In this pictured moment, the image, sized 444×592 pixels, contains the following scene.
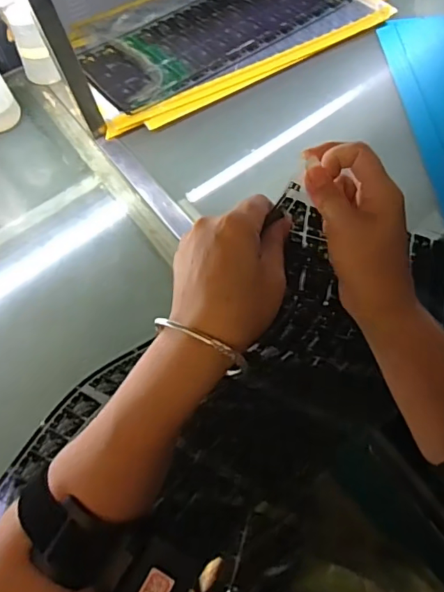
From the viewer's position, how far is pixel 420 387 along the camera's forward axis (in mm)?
336

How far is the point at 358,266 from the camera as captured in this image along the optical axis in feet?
1.093

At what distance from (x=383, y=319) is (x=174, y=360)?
0.455ft

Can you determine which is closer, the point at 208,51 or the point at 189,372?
the point at 189,372

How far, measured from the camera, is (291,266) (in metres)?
0.383

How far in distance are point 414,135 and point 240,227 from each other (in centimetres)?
53.3

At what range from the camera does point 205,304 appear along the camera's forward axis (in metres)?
0.309

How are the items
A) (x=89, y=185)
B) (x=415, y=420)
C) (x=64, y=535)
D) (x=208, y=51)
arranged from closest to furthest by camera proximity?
(x=64, y=535), (x=415, y=420), (x=89, y=185), (x=208, y=51)

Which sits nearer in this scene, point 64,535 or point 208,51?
point 64,535

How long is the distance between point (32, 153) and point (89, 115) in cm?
18.1

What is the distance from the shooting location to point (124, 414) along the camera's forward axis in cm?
31.2

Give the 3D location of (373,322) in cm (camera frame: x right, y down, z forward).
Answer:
(10.3, 1.5, 33.7)

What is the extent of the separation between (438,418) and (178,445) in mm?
290

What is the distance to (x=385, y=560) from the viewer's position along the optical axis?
0.589 meters

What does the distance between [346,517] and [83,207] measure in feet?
1.753

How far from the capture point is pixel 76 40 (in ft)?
3.195

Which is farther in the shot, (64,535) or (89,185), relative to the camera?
(89,185)

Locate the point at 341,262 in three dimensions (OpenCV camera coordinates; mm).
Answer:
(83, -25, 337)

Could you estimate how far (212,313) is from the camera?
307mm

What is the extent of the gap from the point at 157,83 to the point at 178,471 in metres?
0.646

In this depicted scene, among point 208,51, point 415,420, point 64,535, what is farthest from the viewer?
point 208,51

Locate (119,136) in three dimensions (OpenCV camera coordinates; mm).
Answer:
(-172, -272, 799)

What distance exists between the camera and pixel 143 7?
101.5 centimetres
